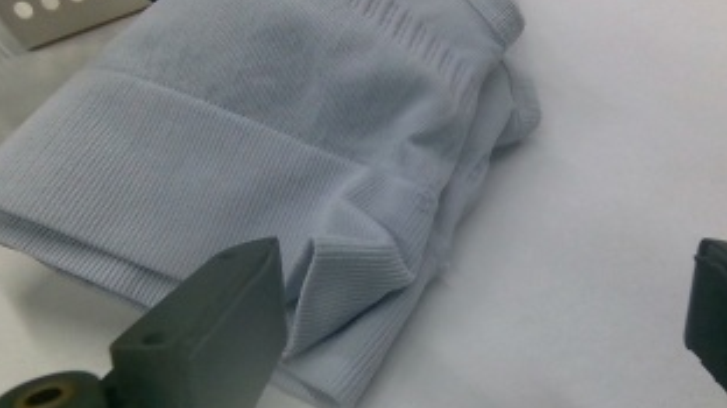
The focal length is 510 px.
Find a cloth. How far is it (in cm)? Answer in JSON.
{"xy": [294, 110], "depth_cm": 16.1}
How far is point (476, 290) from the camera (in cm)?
16.8
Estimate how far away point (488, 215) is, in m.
0.190
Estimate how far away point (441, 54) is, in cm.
17.6
